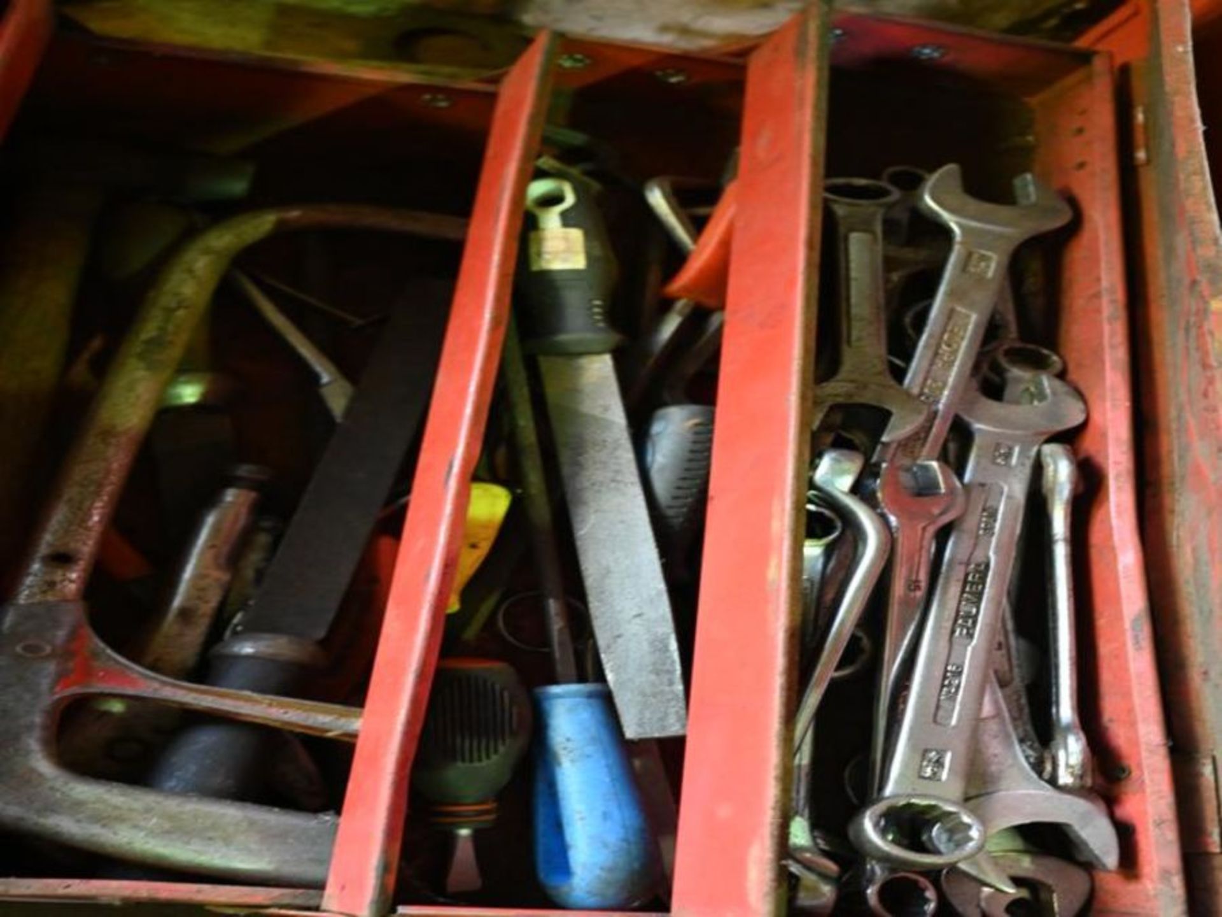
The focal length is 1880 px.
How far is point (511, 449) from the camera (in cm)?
110.0
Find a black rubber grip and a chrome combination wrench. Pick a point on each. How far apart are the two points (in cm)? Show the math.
Black rubber grip: at (566, 272), depth ≈ 110.5 cm
Chrome combination wrench: at (961, 635), depth ≈ 101.3 cm
Difference in the image plane ≈ 29.7 cm
Depth difference = 110.5 − 101.3 = 9.2 cm
Distance = √(difference in the image plane² + depth difference²) = √(29.7² + 9.2²) = 31.1 cm
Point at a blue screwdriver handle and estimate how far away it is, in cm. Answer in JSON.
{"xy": [588, 806], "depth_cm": 96.3}
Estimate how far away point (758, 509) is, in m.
0.952
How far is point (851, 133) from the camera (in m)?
1.219
